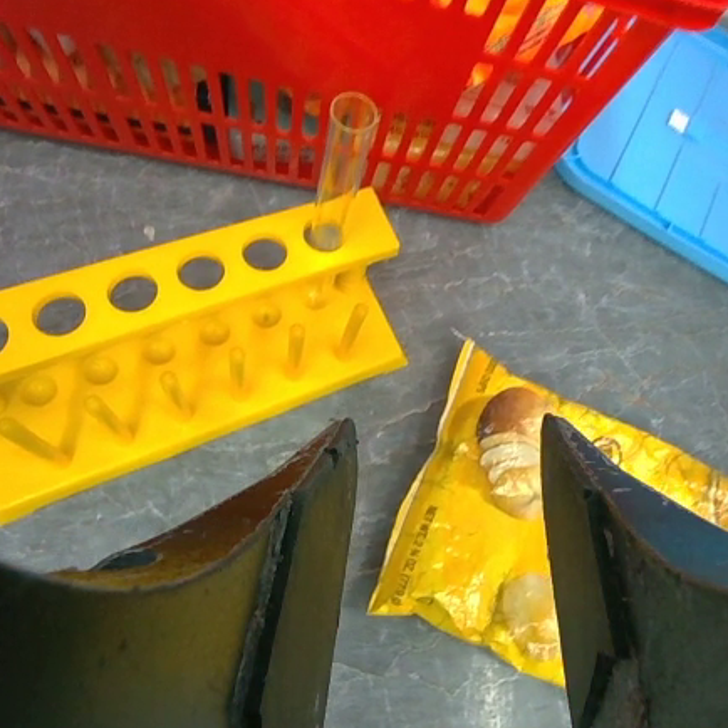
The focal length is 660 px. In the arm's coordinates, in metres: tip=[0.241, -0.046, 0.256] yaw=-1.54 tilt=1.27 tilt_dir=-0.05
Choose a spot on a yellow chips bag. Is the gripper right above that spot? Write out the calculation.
Yellow chips bag: pixel (467, 567)
Where the gripper would land: (346, 554)
Error right in the picture ≈ 0.064 m
Error up in the picture ≈ -0.009 m
Picture right, in the arm's axes = (cos(yaw), sin(yaw)) = (cos(-1.54), sin(-1.54)) = (0.031, -1.000)
Picture up, in the arm's axes = (-sin(yaw), cos(yaw)) = (1.000, 0.031)
Move = error right × picture right + error up × picture up = 0.064 × (0.031, -1.000) + (-0.009) × (1.000, 0.031) = (-0.007, -0.064) m
Target = tip + move = (0.241, -0.046) + (-0.007, -0.064) = (0.234, -0.110) m
Length of the move = √((-0.007)² + (-0.064)²) = 0.064 m
Lined up (within 0.02 m)? 0.064 ≥ 0.02, so no
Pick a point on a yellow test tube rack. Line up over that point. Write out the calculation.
Yellow test tube rack: pixel (213, 343)
Where the gripper would land: (346, 554)
Error right in the picture ≈ -0.085 m
Error up in the picture ≈ 0.115 m
Picture right, in the arm's axes = (cos(yaw), sin(yaw)) = (cos(-1.54), sin(-1.54)) = (0.031, -1.000)
Picture up, in the arm's axes = (-sin(yaw), cos(yaw)) = (1.000, 0.031)
Move = error right × picture right + error up × picture up = -0.085 × (0.031, -1.000) + 0.115 × (1.000, 0.031) = (0.112, 0.089) m
Target = tip + move = (0.241, -0.046) + (0.112, 0.089) = (0.353, 0.043) m
Length of the move = √(0.112² + 0.089²) = 0.143 m
Lined up before moving (within 0.02 m)? 0.143 ≥ 0.02, so no
